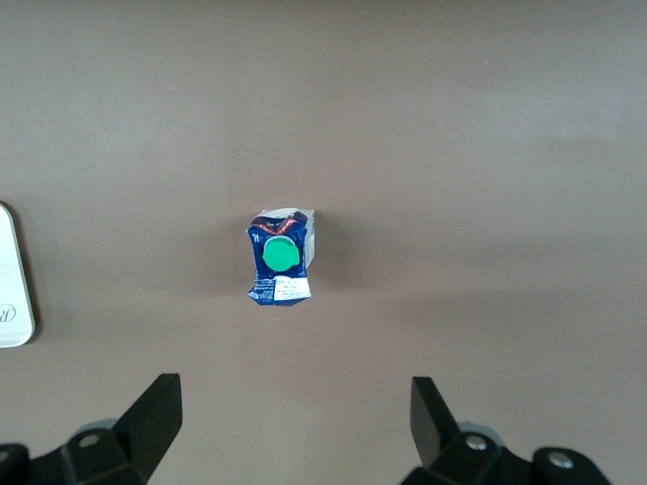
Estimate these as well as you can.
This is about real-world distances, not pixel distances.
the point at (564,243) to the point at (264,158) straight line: 17.8 inches
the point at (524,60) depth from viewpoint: 20.5 inches
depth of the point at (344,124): 21.0 inches
